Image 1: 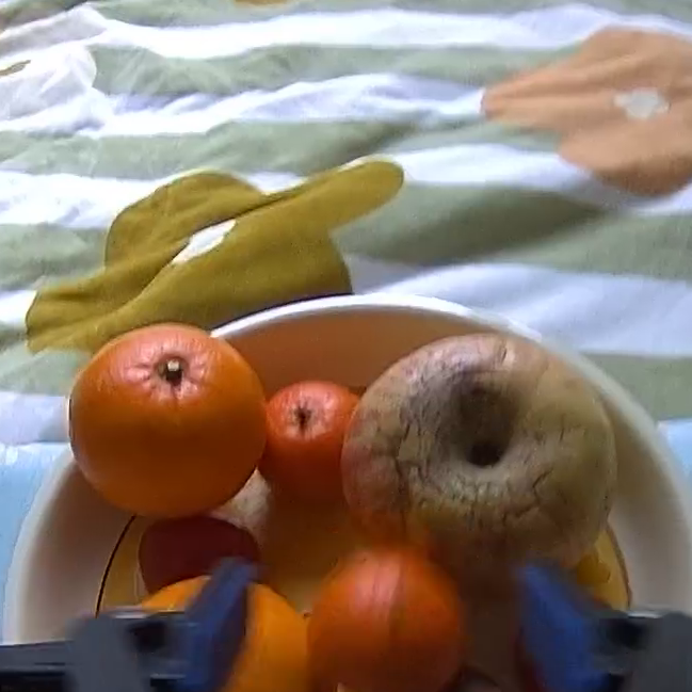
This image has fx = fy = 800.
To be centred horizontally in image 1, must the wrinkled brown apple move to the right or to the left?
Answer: Left
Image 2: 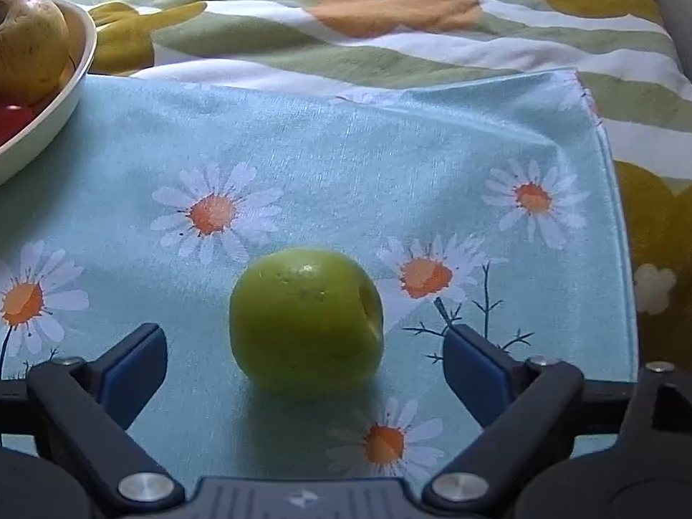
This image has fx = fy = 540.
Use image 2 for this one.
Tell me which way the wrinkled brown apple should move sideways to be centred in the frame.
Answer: Right
